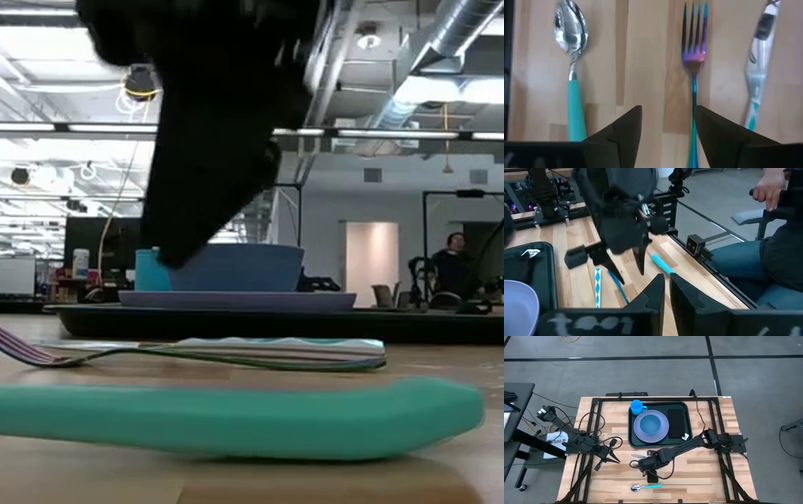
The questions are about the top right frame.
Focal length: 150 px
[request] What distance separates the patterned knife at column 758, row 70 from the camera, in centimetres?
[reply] 14.9
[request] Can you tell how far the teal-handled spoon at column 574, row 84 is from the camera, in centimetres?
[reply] 16.1
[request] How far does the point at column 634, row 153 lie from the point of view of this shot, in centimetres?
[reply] 8.3
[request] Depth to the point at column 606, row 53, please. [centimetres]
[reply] 16.8
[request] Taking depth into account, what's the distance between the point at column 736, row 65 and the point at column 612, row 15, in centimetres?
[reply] 14.3
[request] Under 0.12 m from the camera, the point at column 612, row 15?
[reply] no
